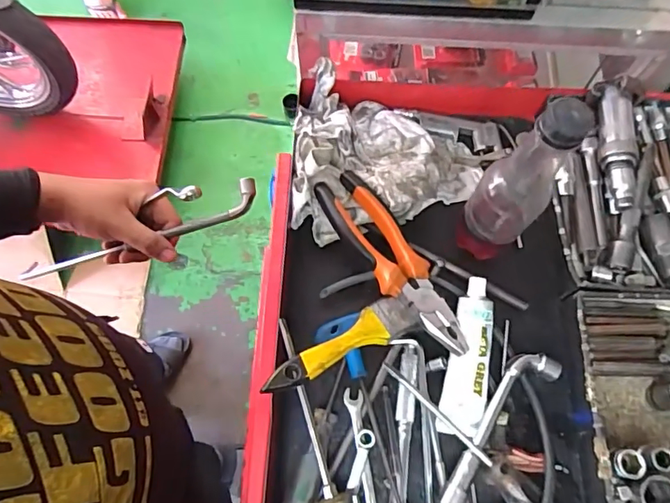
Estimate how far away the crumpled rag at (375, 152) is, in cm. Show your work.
Edge pixels: (314, 68), (482, 174)
Actual size parallel to the image plane ≈ 20.0 cm
Apparent size = √((482 − 314)² + (174 − 68)²) = 199 px
Focal length ≈ 490 px
Depth = focal length × actual size ÷ apparent size = 490 × 20.0 ÷ 199 = 49.2 cm
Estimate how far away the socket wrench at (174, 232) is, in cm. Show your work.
Edge pixels: (22, 273), (251, 205)
Actual size parallel to the image plane ≈ 24.4 cm
Apparent size = √((251 − 22)² + (273 − 205)²) = 239 px
Depth = focal length × actual size ÷ apparent size = 490 × 24.4 ÷ 239 = 50.0 cm
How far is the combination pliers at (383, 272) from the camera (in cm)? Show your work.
Edge pixels: (339, 176), (466, 351)
Actual size parallel to the image plane ≈ 19.4 cm
Apparent size = √((466 − 339)² + (351 − 176)²) = 216 px
Depth = focal length × actual size ÷ apparent size = 490 × 19.4 ÷ 216 = 44.0 cm
